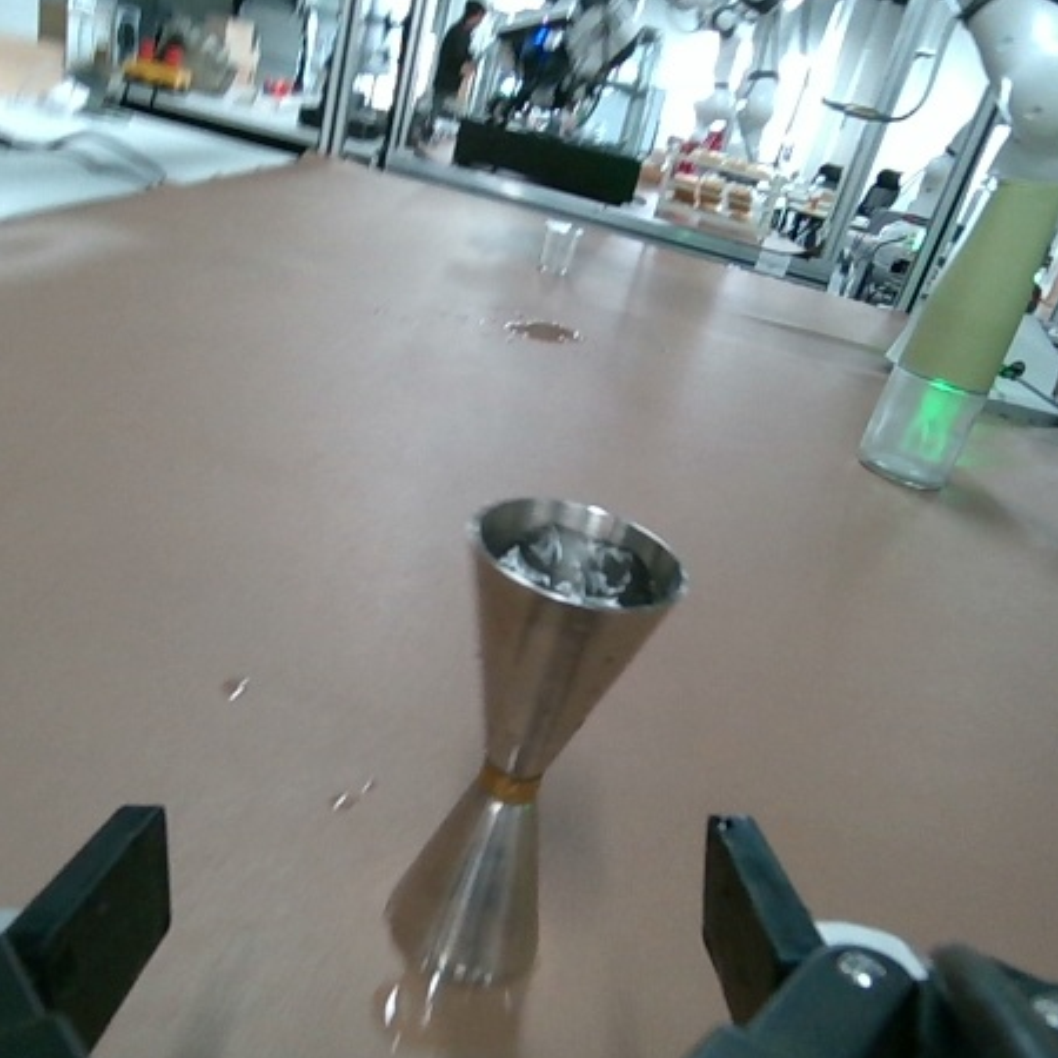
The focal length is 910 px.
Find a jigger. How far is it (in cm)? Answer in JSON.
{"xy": [563, 631], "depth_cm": 17.6}
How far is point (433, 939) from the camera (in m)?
0.232
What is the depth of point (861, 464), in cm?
74.2
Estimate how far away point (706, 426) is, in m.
0.731
